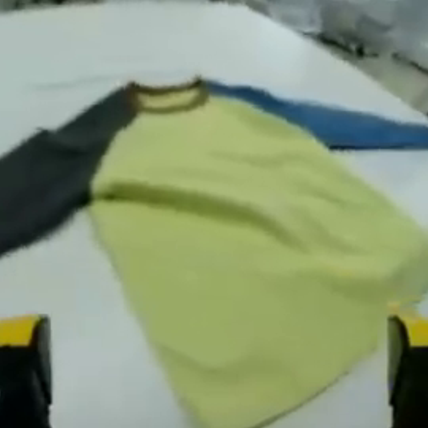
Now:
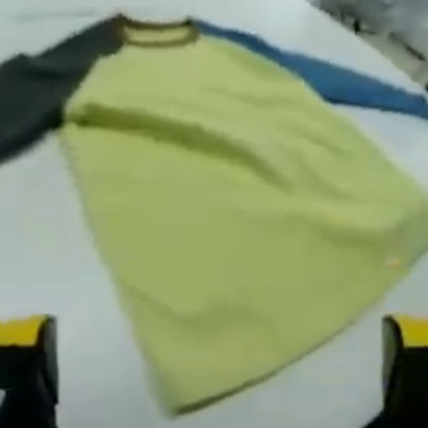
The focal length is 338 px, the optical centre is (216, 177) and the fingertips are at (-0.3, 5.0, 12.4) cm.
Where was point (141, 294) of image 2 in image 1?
[173, 351]
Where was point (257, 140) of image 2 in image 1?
[268, 202]
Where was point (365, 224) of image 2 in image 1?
[367, 272]
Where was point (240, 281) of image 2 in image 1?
[259, 334]
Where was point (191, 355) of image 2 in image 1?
[220, 398]
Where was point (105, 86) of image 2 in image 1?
[125, 160]
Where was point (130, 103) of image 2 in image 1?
[151, 176]
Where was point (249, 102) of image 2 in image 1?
[259, 163]
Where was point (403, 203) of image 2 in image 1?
[403, 249]
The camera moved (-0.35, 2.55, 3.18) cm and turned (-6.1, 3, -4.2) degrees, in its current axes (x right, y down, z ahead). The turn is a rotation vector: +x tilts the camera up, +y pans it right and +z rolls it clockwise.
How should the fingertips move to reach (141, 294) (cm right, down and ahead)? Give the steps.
In image 1: (173, 351)
Lens distortion: too large to triangulate
Depth ~ 18.3 cm
Right of the camera ~ -4.3 cm
Down from the camera ~ 6.7 cm
From the fingertips = (right, down, depth) - fingertips = (-4.3, 6.7, 18.3) - (-0.3, 5.0, 12.4) = (-4.0, 1.7, 5.9) cm
Between the fingers? no
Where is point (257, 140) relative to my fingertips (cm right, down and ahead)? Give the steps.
In image 1: (268, 202)
Lens distortion: small
With the camera's turn undone = (268, 202) rotated by (6.1, -3, 4.2) degrees = (249, 169)
Shift in y = 169 - 140 = 29 px
Pixels from centre = 169 - 177 = -8 px
Depth = (focal length * move down - pixels from centre * move ahead) / shift = (338 * 2.55 - (-8) * 3.18) / 29 = (861.9 - (-25.44)) / 29 = 887.34 / 29 = 30.6 cm
Right of the camera = (x - centre x) * depth / focal length = (257 - 216) * 30.6 / 338 = 3.7 cm
Down from the camera = (y - centre y) * depth / focal length = (140 - 177) * 30.6 / 338 = -3.3 cm
From the fingertips = (right, down, depth) - fingertips = (3.7, -3.3, 30.6) - (-0.3, 5.0, 12.4) = (4.0, -8.3, 18.2) cm
Between the fingers? no
